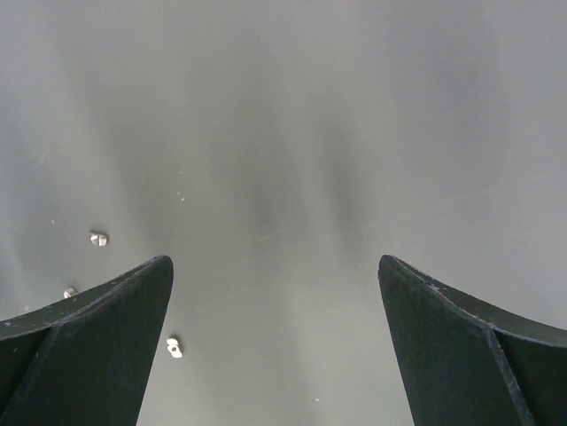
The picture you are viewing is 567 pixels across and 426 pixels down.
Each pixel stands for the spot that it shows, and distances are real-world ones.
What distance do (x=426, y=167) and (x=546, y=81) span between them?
0.08 m

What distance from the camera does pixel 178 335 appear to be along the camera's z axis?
267mm

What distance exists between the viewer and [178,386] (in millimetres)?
273

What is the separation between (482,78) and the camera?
20.9cm

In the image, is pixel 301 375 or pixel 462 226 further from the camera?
pixel 301 375

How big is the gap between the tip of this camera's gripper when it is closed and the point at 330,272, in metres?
0.10

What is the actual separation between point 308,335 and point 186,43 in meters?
0.22

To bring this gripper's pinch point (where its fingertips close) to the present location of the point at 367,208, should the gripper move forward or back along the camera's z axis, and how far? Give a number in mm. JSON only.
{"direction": "forward", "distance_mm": 82}

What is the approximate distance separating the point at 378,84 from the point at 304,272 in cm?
13.3

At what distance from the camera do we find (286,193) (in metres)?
0.24

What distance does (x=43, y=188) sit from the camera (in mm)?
268

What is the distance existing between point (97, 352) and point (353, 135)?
18.8 cm

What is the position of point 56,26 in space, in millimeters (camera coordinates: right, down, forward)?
(-164, -137, 248)

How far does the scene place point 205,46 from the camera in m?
0.23

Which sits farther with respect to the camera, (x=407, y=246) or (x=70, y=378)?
(x=407, y=246)

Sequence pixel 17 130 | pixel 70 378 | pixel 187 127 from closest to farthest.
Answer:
1. pixel 70 378
2. pixel 187 127
3. pixel 17 130

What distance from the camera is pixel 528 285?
22.1 centimetres

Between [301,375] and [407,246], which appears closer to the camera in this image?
[407,246]

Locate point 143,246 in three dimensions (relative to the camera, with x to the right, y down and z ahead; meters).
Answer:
(-0.106, 0.023, 0.262)

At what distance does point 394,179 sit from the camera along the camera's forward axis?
226mm

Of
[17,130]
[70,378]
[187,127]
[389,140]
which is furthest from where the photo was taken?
[17,130]

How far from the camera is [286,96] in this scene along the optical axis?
9.03 inches

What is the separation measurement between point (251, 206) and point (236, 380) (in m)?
0.14

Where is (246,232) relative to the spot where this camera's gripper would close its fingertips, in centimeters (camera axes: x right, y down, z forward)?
(-2.2, -0.9, 9.8)

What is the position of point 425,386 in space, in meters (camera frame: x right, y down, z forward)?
(0.042, 0.050, 0.102)

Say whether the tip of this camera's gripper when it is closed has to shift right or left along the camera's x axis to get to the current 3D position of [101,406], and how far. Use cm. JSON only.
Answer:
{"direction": "left", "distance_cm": 4.4}

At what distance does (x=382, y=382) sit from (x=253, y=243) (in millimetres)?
135
